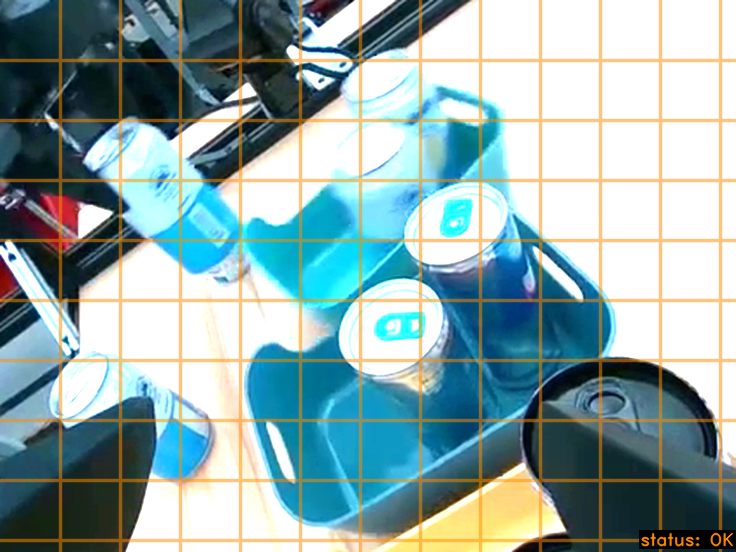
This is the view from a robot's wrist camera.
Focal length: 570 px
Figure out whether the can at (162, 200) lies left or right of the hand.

Looks like left.

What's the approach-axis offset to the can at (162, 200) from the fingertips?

Estimated 31.4 cm.

